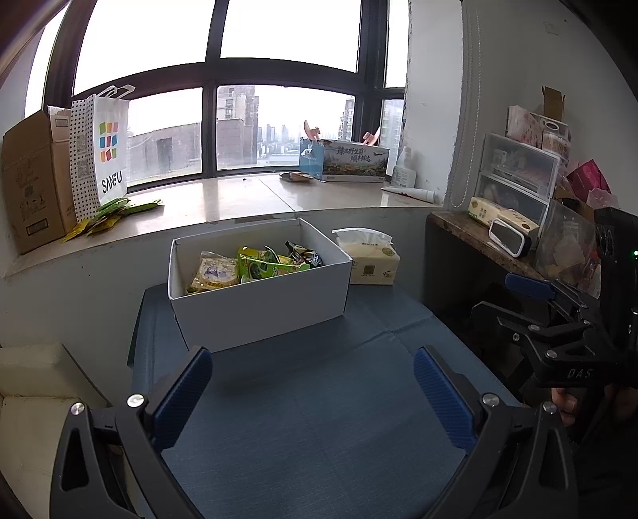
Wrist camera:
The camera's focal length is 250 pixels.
The spot at pixel (444, 105) or the spot at pixel (402, 423): which one is farther away from the camera?
The farther one is the spot at pixel (444, 105).
The spot at pixel (160, 391) or the spot at pixel (208, 93): which one is farther away from the camera?
The farther one is the spot at pixel (208, 93).
The spot at pixel (348, 411) or the spot at pixel (439, 86): which one is farther away from the camera?
The farther one is the spot at pixel (439, 86).
How far off is the spot at pixel (297, 266) from whoever took this picture, in millimetres? No need to be exact.
It's roughly 396mm from the lens.
Estimate the distance that separates the spot at pixel (160, 391) and the spot at pixel (348, 411). [millimetres] No need to be exact.
287mm
